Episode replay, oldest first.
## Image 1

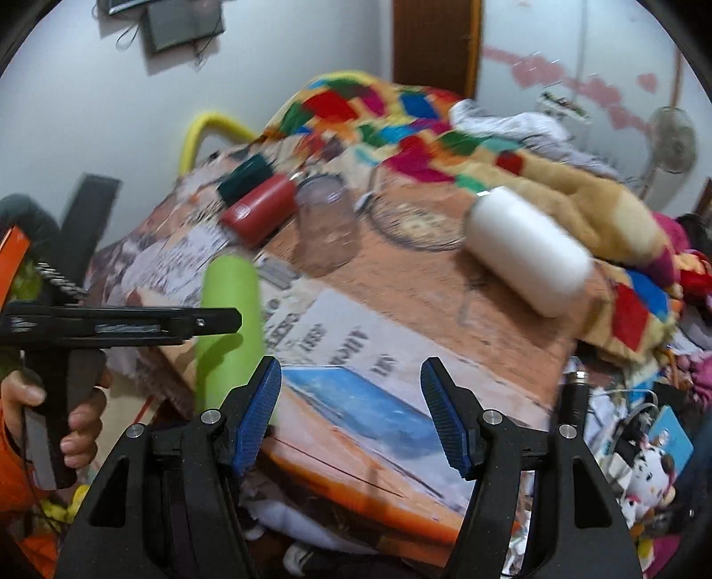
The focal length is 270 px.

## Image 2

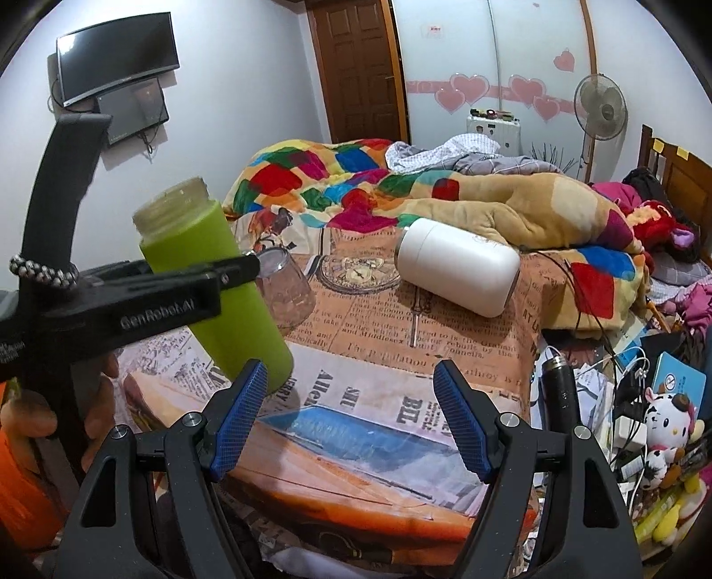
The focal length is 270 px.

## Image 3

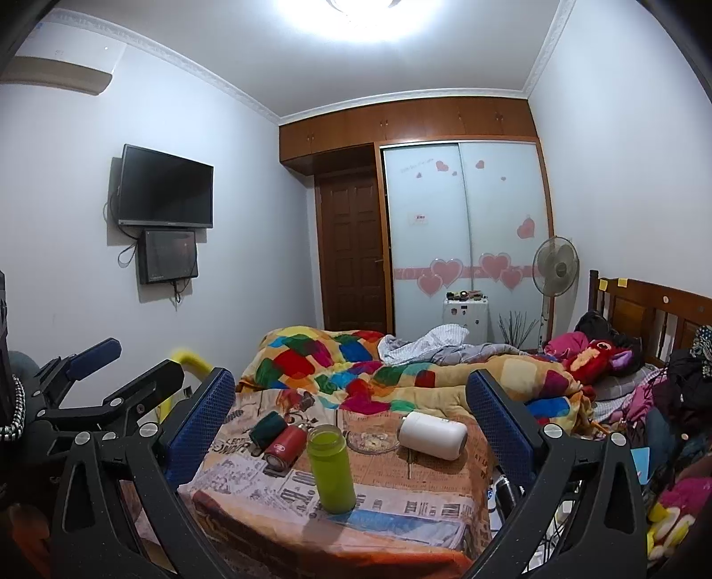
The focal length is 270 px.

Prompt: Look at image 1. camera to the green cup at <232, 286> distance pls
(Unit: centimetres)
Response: 22.1cm

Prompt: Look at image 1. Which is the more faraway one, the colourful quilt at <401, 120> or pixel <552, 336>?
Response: the colourful quilt at <401, 120>

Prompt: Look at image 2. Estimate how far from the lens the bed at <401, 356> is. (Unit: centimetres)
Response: 28.6cm

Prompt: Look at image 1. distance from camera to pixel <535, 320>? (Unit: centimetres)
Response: 24.2cm

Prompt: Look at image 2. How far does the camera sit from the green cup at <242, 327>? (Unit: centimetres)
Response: 17.6cm

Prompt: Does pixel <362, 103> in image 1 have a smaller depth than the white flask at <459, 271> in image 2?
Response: no

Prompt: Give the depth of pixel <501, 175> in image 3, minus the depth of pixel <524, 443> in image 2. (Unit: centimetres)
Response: 190.7cm

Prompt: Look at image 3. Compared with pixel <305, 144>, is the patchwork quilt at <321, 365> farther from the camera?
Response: no

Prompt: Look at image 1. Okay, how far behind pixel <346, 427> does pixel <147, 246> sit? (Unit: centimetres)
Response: 25.8cm

